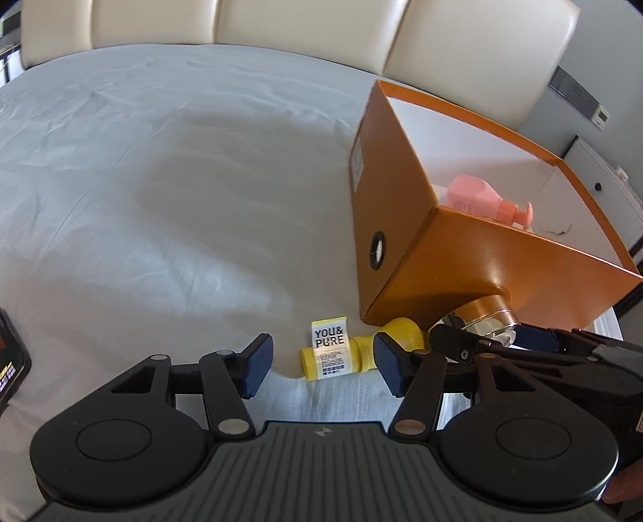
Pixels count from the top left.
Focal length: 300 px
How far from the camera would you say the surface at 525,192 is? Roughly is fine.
about 36 cm
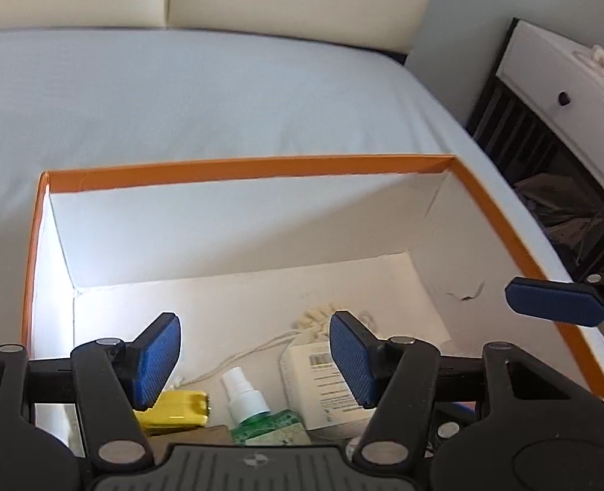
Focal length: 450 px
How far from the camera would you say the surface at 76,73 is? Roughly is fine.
about 51 cm
